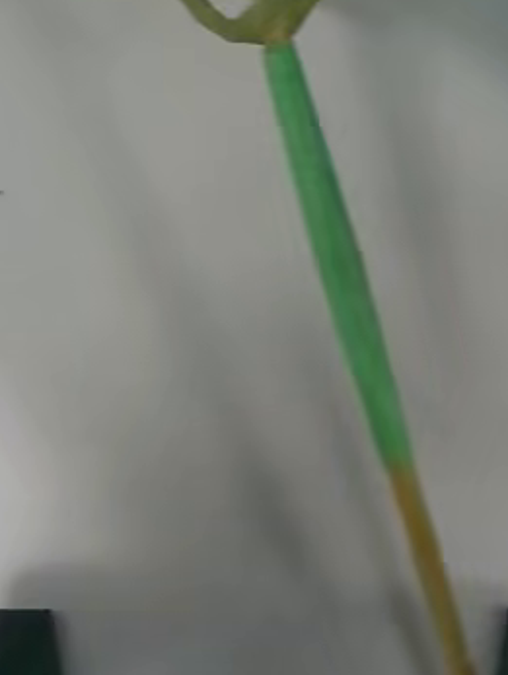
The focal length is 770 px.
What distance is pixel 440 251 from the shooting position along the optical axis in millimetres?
98

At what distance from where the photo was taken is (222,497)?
105 millimetres

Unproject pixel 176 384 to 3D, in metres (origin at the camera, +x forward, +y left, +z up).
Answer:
(0.102, 0.010, -0.006)

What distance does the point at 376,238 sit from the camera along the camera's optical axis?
97 mm

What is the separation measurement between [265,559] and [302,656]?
0.01m

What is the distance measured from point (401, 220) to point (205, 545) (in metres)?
0.05

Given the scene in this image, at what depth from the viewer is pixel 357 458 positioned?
0.10 meters

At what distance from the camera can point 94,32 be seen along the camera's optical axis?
0.305ft

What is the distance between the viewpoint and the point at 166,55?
0.09 metres

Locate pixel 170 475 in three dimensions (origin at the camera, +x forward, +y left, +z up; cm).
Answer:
(10.4, 1.1, -1.8)

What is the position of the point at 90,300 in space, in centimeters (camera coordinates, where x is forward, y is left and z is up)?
(10.0, 2.1, 0.5)

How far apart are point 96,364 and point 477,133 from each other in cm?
5.8

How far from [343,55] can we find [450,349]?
4.0 centimetres

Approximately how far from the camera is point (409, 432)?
0.10 meters

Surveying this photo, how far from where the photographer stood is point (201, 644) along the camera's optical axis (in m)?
0.11

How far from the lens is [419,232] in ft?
0.32

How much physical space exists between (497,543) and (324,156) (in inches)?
2.24
